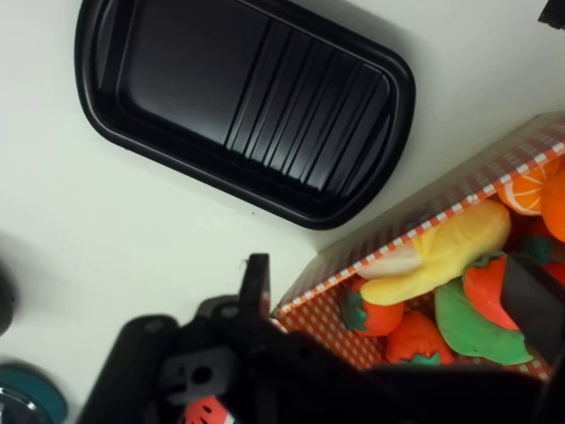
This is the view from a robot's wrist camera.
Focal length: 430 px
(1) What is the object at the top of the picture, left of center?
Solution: It is a black rectangular tray with rounded corners and ridges across part of its base.
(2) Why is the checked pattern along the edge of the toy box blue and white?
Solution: The checked pattern on the box's edge is orange-red and white, not blue and white.
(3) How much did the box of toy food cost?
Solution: I can't tell what it cost from a photo.
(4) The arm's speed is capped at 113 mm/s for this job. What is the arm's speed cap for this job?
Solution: 113 mm/s
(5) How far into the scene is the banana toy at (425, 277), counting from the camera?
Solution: approximately 12.8 inches
